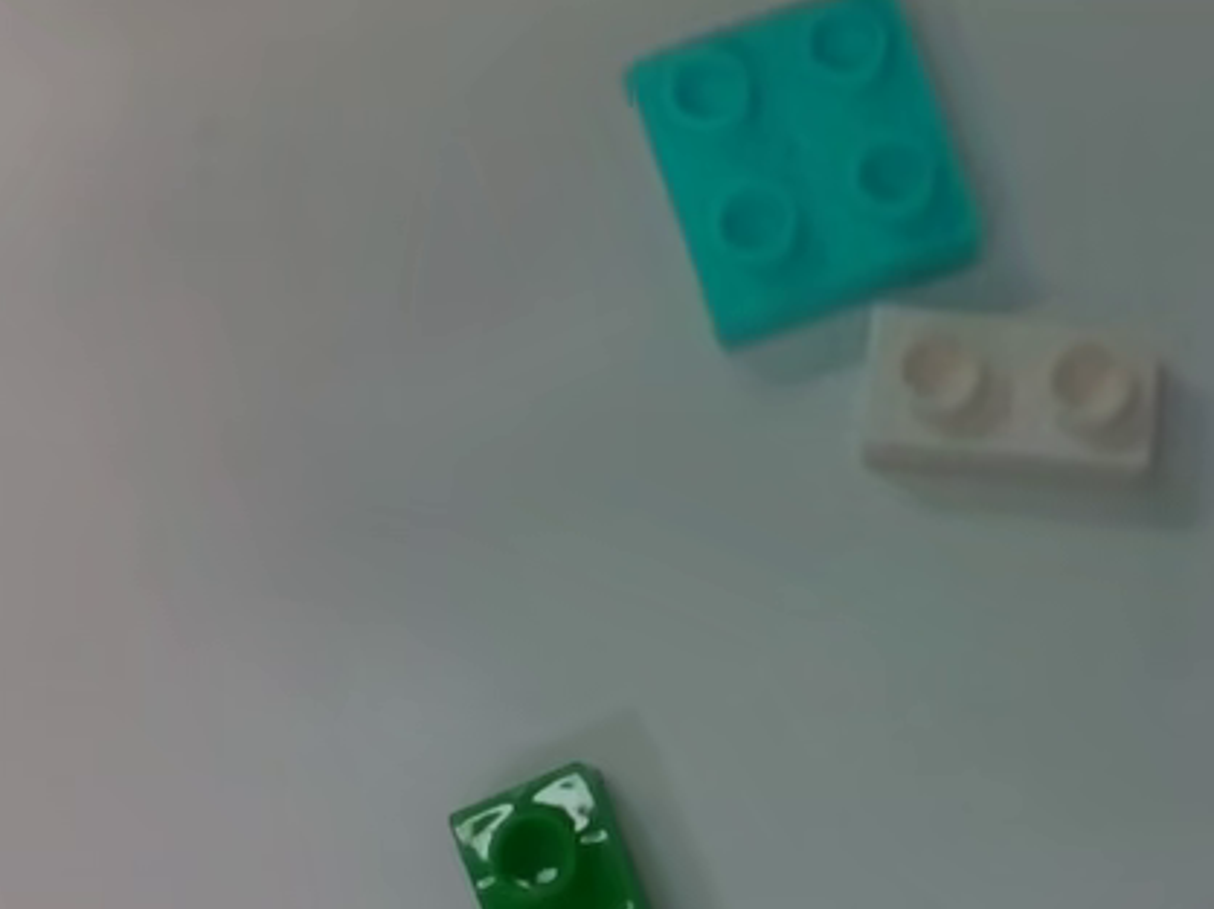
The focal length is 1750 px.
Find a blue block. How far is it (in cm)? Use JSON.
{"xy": [803, 146], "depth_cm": 19.7}
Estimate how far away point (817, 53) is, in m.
0.198
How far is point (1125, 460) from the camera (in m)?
0.190
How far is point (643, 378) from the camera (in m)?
0.202
